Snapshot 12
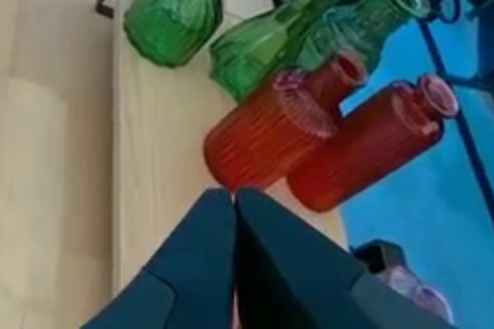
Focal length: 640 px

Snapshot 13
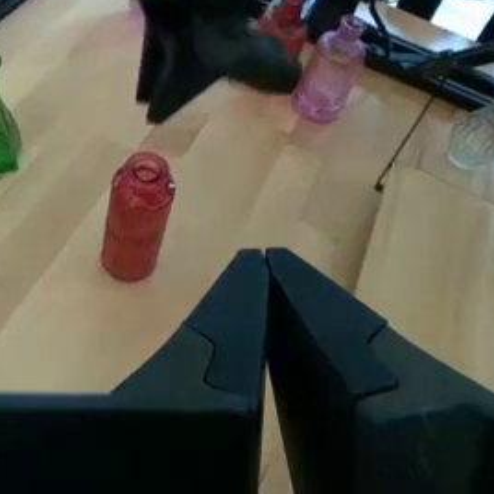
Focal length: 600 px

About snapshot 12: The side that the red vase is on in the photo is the right.
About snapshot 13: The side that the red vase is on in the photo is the left.
